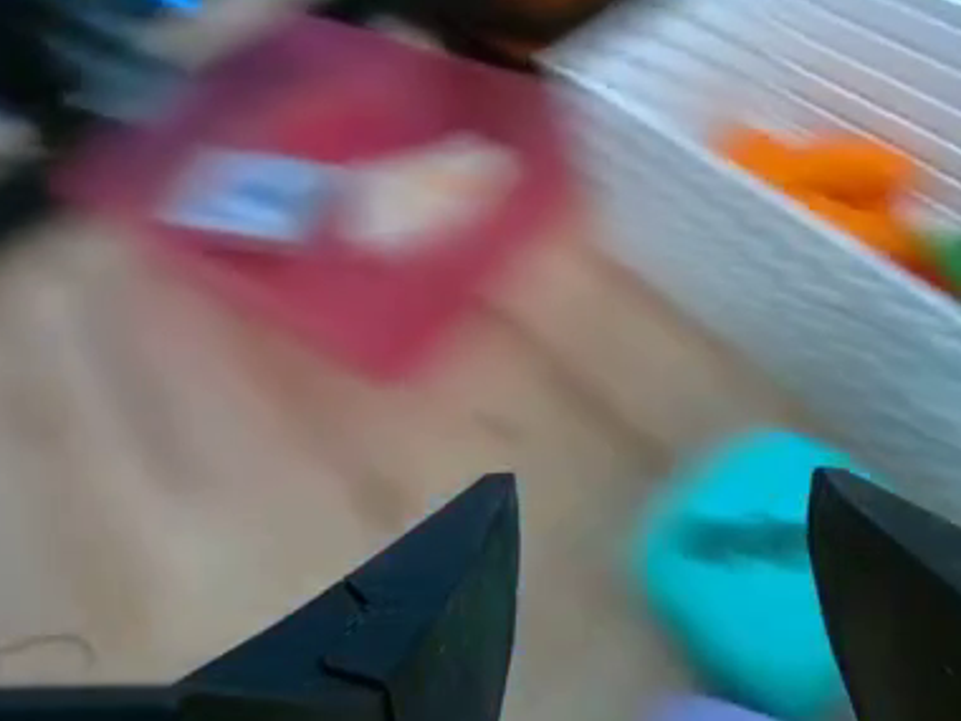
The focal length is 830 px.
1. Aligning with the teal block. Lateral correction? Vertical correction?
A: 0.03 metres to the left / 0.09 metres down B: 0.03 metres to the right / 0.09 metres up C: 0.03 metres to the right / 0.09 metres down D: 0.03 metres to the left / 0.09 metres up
C
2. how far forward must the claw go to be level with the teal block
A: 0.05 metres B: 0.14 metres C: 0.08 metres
B
